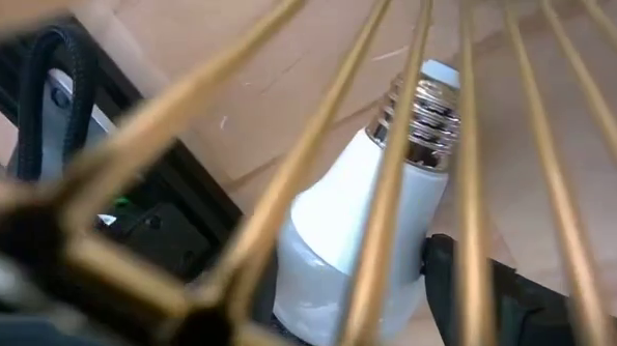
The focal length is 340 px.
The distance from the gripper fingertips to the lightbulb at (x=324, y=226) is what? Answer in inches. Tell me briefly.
From the fingertips, the distance to the lightbulb at (x=324, y=226) comes to 0.7 inches.
